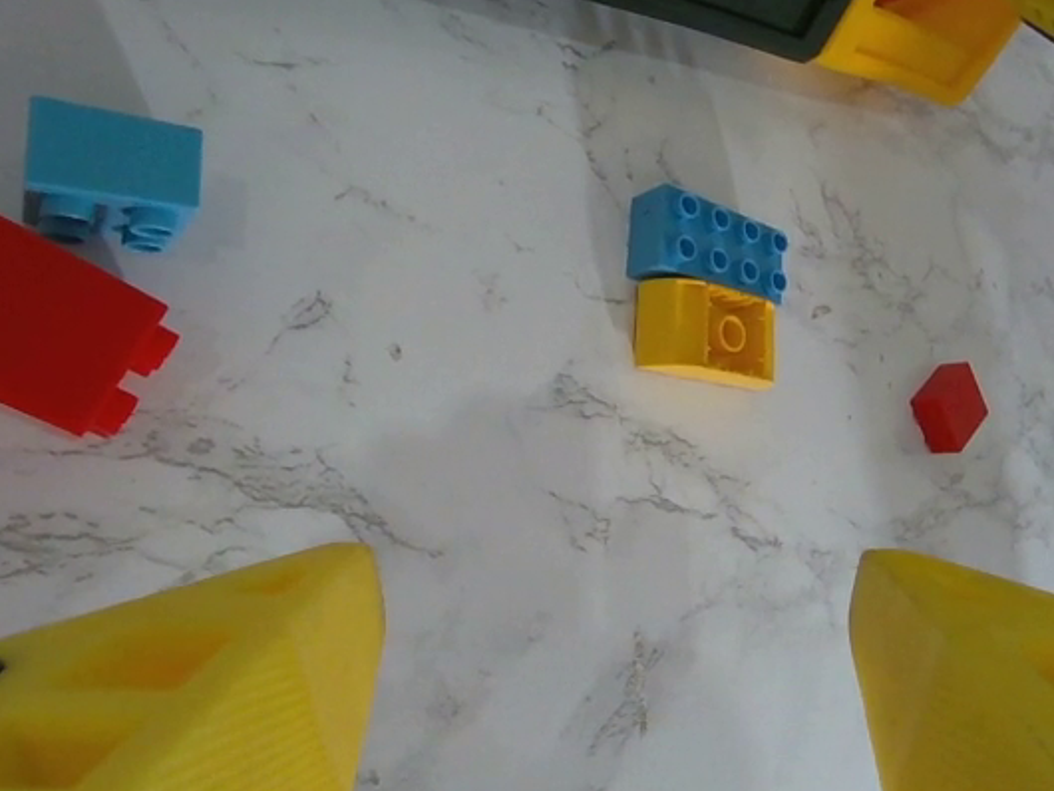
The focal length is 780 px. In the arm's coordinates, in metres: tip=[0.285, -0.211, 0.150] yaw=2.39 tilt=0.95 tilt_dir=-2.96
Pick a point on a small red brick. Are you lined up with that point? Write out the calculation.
Small red brick: pixel (949, 410)
Where the gripper would land, going straight down: (280, 535)
Gap right in the picture ≈ 0.302 m
Gap up in the picture ≈ 0.053 m
Picture right, in the arm's axes = (cos(yaw), sin(yaw)) = (cos(2.39), sin(2.39)) = (-0.731, 0.683)
Picture up, in the arm's axes = (-sin(yaw), cos(yaw)) = (-0.683, -0.731)
Move = gap right × picture right + gap up × picture up = 0.302 × (-0.731, 0.683) + 0.053 × (-0.683, -0.731) = (-0.257, 0.168) m
Target = tip + move = (0.285, -0.211) + (-0.257, 0.168) = (0.028, -0.043) m
Distance to move = √((-0.257)² + 0.168²) = 0.307 m
Lined up (within 0.02 m)? 0.307 ≥ 0.02, so no
